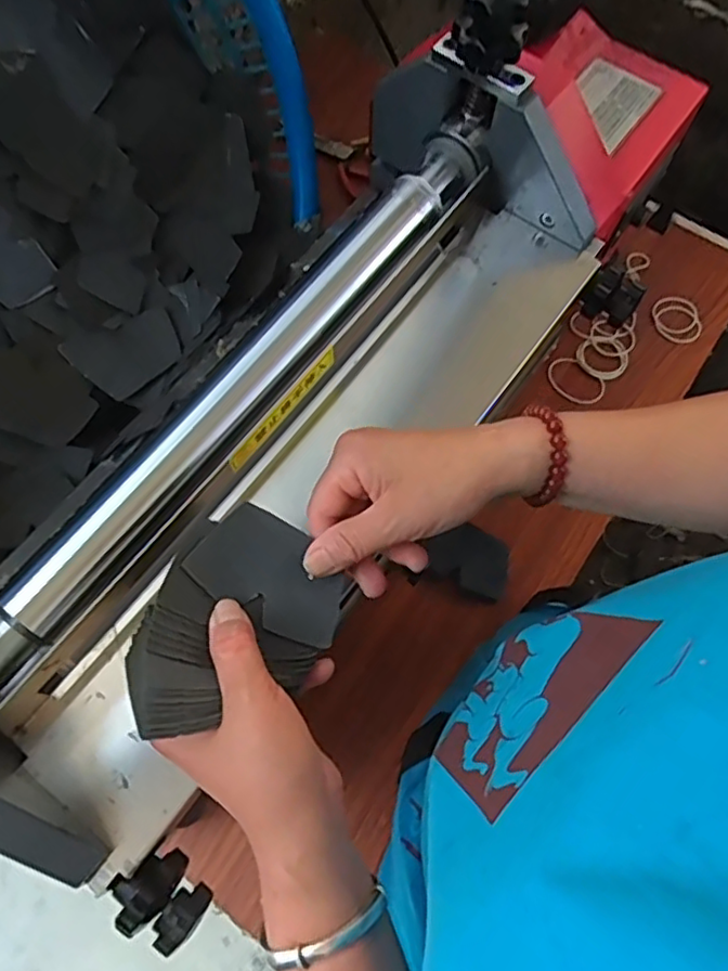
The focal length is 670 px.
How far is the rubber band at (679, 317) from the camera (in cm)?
72.2
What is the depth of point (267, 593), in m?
0.324
